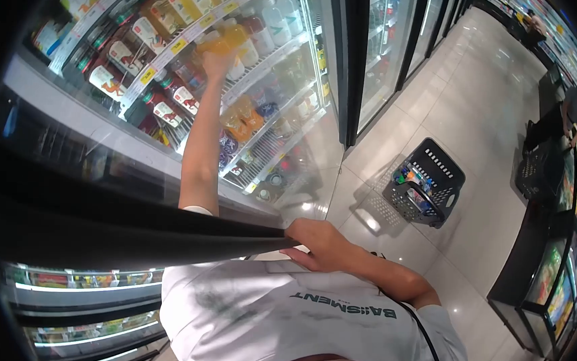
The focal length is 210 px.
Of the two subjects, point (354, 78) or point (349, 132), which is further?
point (349, 132)

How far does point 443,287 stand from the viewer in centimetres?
116.7

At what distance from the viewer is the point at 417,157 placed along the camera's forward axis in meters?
1.315

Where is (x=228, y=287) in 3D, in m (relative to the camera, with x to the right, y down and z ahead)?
(-0.077, 0.132, 0.225)

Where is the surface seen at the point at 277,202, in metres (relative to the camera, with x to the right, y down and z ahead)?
(-0.067, 0.137, 1.283)

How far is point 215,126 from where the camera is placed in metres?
0.422

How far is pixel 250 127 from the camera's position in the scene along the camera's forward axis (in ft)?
2.755

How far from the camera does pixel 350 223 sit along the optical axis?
5.040 ft

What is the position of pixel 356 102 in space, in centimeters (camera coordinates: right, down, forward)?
(30.0, -35.3, 84.4)

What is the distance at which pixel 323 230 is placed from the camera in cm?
32.8

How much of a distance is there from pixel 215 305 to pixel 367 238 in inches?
59.22

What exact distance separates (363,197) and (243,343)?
1.520m

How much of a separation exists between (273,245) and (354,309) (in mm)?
161

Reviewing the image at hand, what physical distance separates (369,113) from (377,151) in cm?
39.8

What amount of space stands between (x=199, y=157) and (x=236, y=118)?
39.3 cm

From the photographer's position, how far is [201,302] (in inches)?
7.43

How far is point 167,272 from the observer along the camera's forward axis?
0.214 metres

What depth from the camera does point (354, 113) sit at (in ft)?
3.060

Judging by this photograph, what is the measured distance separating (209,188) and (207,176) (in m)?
0.025
